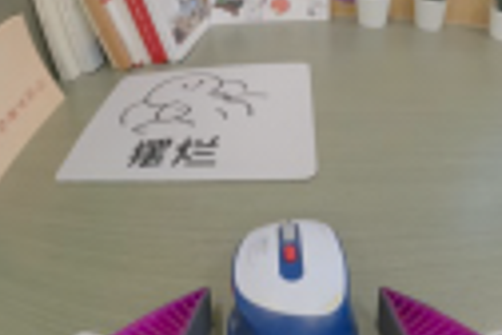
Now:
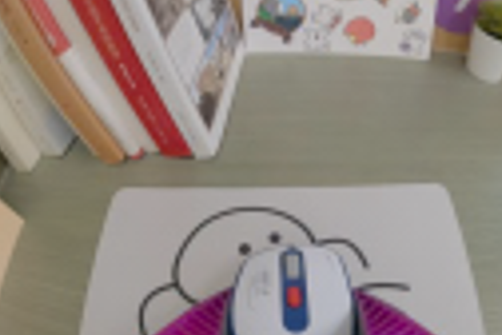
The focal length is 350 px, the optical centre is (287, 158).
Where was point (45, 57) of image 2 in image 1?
[97, 4]
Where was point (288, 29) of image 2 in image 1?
[235, 8]
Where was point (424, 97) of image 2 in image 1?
[314, 35]
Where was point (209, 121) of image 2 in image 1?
[178, 42]
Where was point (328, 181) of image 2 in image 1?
[238, 65]
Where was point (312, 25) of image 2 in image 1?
[250, 4]
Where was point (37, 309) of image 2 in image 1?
[64, 125]
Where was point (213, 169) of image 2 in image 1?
[179, 66]
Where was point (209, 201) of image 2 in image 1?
[173, 74]
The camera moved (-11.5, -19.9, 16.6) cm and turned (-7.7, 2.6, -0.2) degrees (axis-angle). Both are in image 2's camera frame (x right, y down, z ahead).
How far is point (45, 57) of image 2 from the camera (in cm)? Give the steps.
Same point in image 1: (97, 4)
Lens distortion: too large to triangulate
Estimated depth: about 19.3 cm
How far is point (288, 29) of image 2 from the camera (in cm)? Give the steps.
Same point in image 1: (235, 8)
Lens distortion: too large to triangulate
Estimated depth: about 35.9 cm
